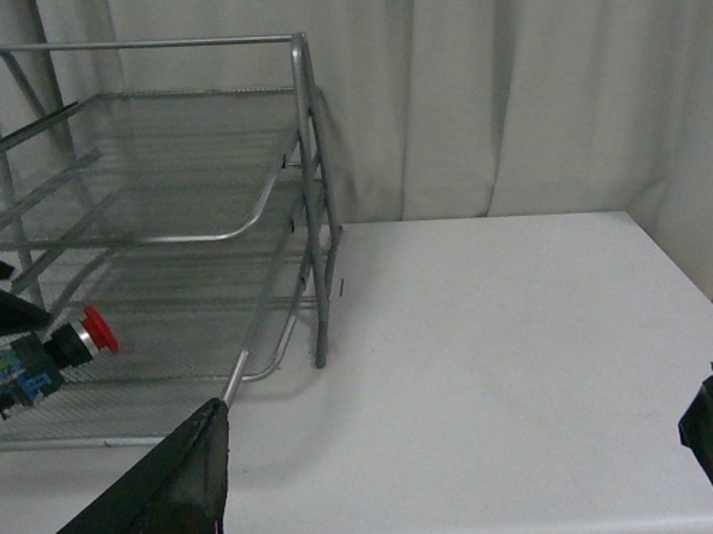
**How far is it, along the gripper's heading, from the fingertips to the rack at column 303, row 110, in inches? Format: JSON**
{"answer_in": 16.7}

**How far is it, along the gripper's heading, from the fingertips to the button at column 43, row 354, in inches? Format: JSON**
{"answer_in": 7.9}

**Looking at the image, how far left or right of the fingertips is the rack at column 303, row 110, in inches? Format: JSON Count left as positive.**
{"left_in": 3.4}

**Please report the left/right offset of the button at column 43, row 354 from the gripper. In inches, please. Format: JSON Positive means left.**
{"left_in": 8.9}

